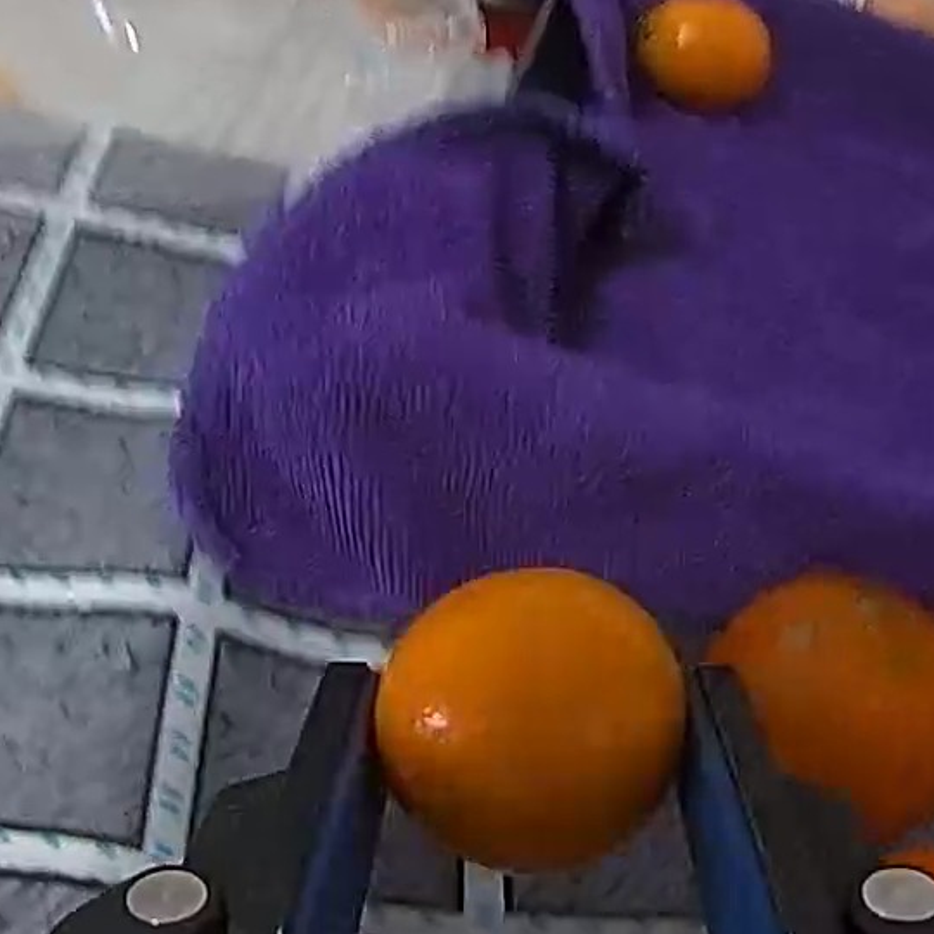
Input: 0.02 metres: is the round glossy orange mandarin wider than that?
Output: yes
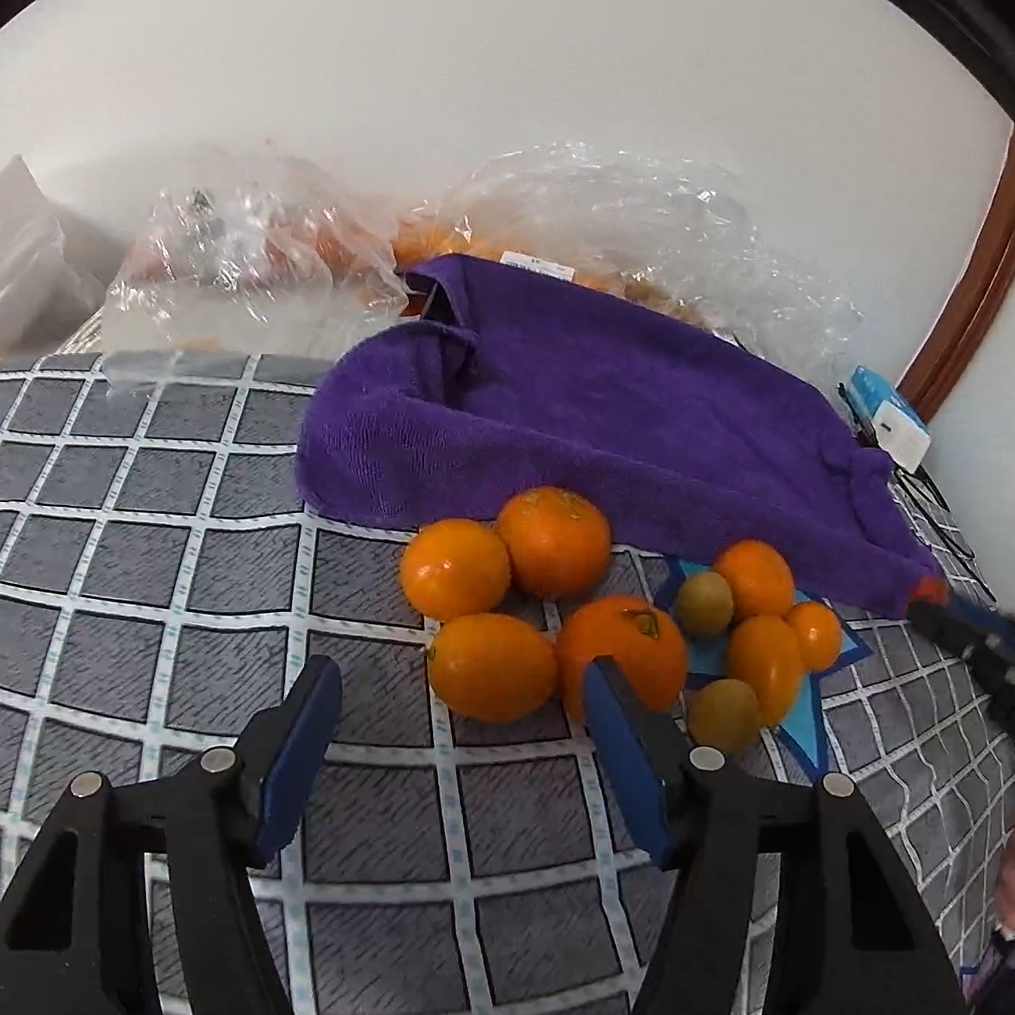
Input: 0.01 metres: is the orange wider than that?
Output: yes
